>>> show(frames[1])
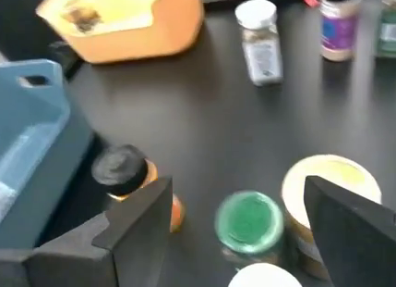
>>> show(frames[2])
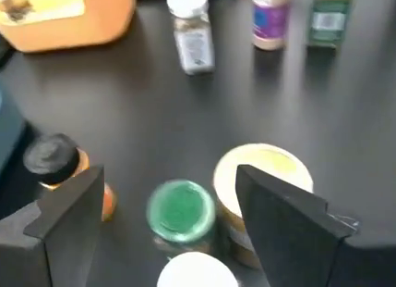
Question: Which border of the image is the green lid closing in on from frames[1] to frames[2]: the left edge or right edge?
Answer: left edge

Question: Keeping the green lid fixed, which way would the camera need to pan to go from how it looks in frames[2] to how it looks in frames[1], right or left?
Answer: left

